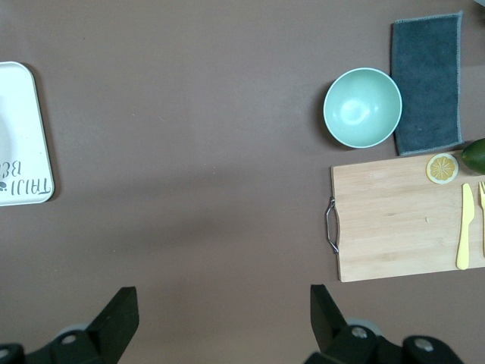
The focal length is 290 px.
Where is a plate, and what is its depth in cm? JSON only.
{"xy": [26, 174], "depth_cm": 57.0}
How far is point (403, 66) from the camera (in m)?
0.531
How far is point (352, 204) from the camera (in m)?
0.563
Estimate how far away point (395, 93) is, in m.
0.496
